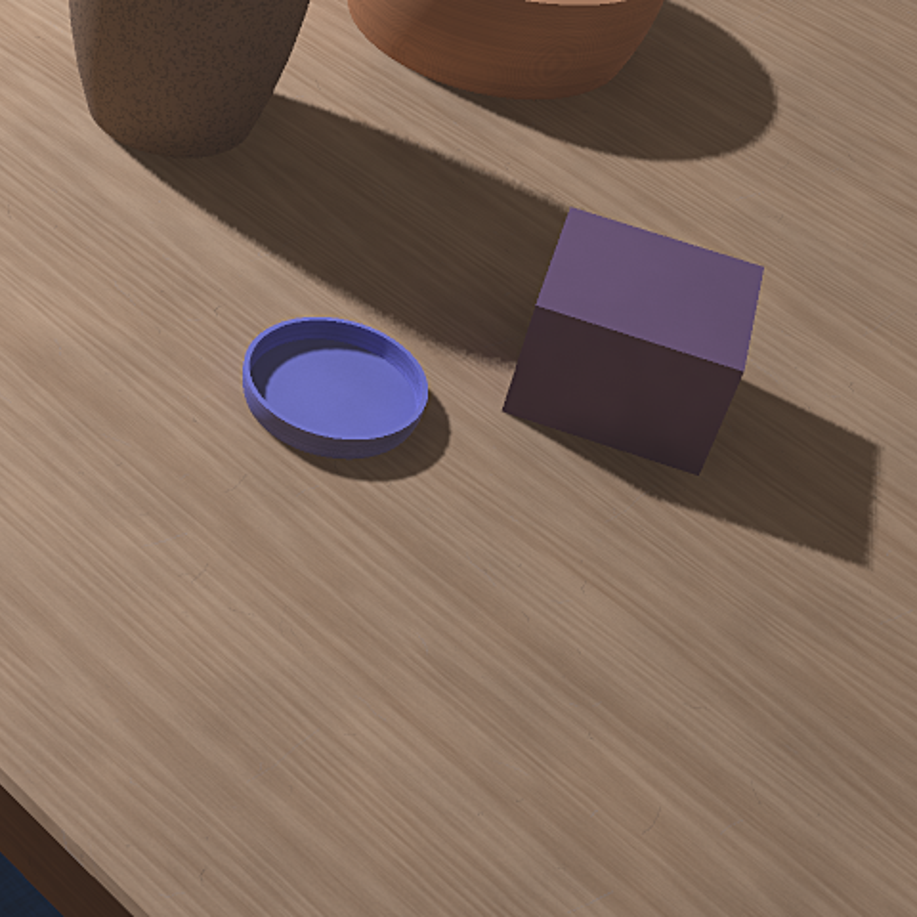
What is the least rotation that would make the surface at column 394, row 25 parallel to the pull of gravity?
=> around 13 deg
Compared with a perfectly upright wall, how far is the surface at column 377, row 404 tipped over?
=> around 90 deg
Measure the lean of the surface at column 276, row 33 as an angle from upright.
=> around 7 deg
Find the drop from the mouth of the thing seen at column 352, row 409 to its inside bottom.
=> around 7 mm
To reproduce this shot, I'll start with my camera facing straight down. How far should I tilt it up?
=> around 49 deg
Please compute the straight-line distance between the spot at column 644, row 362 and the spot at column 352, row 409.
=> around 90 mm
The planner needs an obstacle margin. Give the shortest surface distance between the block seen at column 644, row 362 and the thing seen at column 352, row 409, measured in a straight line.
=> around 26 mm
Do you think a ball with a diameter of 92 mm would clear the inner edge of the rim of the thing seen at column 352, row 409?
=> no
